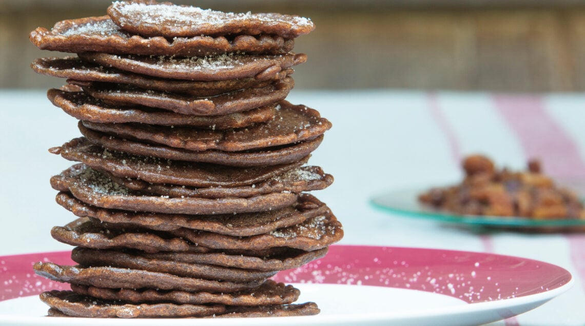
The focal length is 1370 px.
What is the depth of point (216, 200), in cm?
53.7
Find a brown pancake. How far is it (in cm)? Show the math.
Location: (201, 220)
Edge pixels: (57, 201), (326, 211)
Size in the image = √((326 - 57)² + (211 - 201)²) = 269 px
Physical size ≈ 10.8 cm
Distance = focal length · physical size / size in the image = 1370 · 10.8 / 269 = 55.0 cm
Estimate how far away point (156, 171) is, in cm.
54.1
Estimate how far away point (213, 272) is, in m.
0.551
